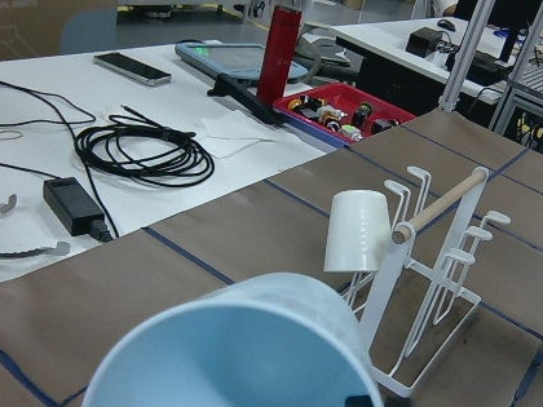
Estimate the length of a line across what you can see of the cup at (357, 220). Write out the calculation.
True size ~ 8.4 cm
Endpoints: (357, 190), (357, 270)
Apparent size = 270 - 190 = 80 px
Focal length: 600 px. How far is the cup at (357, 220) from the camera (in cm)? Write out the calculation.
Distance = focal length * true size / apparent size = 600 * 8.4 / 80 = 63.0 cm
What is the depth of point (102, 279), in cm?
64.9
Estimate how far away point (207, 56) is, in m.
1.486
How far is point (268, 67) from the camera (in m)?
1.365
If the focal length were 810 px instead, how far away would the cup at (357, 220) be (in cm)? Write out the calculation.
Distance = focal length * true size / apparent size = 810 * 8.4 / 80 = 85.0 cm
